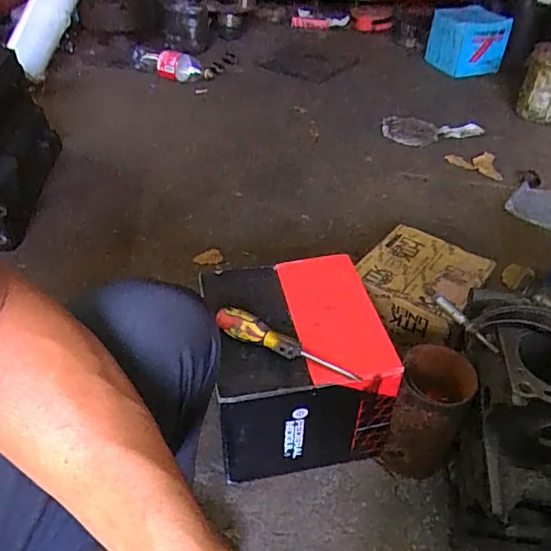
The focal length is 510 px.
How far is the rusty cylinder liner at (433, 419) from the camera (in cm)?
71.0
